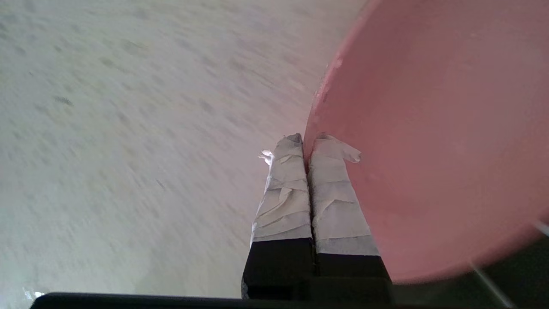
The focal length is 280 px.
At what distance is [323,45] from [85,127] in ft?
0.373

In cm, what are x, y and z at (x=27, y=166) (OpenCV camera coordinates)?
(-11.5, 0.5, 12.6)

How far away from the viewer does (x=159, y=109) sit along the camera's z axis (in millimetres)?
127

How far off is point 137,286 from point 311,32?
0.568ft

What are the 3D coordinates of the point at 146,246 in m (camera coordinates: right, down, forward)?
(-0.075, 0.052, 0.159)

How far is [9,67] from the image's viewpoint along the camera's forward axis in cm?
10.8

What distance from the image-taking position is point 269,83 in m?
0.131

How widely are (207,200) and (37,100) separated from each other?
88 millimetres

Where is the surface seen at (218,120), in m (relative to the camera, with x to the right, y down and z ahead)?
(-0.028, -0.017, 0.136)

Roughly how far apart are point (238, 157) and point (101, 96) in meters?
0.068

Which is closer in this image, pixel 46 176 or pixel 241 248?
pixel 46 176

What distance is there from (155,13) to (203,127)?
0.168 ft

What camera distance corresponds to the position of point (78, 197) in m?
0.138

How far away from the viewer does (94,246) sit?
0.151 m

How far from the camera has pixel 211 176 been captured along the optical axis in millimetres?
149

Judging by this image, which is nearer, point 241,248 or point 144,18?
point 144,18

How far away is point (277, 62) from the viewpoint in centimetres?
12.7

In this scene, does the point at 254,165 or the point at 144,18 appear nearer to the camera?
the point at 144,18

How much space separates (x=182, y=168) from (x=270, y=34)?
78 mm

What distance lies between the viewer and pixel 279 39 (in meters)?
0.123

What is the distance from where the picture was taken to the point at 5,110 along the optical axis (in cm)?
11.4
